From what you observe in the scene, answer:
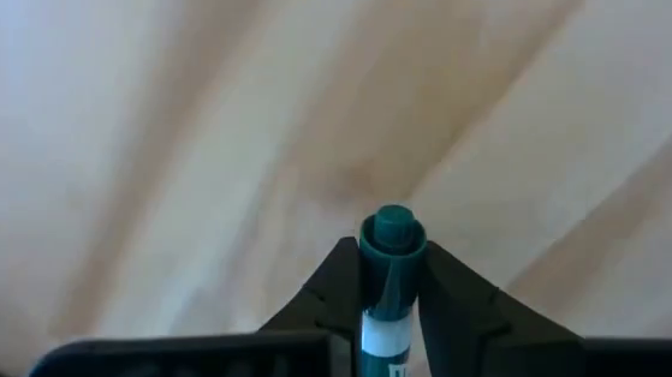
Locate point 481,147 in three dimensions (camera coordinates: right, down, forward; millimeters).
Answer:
(41, -12, 106)

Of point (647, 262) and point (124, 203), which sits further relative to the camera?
point (124, 203)

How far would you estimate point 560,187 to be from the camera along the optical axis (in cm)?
10.7

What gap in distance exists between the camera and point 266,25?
0.10m

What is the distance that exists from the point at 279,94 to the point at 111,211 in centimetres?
7.8

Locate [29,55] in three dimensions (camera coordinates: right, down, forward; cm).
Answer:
(-9.0, -3.9, 11.9)

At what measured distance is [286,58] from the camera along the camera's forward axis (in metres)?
0.11

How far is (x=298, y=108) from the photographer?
0.365ft

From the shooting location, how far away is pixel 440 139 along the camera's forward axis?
107mm

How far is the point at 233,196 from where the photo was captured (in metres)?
0.13

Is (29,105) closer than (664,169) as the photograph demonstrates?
No

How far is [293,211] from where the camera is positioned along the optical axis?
127 millimetres

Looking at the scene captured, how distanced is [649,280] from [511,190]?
0.05m

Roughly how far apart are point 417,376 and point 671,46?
0.436 feet

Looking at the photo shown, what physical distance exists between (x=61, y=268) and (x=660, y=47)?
0.21m

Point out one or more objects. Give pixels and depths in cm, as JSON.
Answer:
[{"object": "teal cap", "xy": [391, 237], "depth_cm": 8.8}]

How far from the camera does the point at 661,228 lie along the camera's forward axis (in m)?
0.11
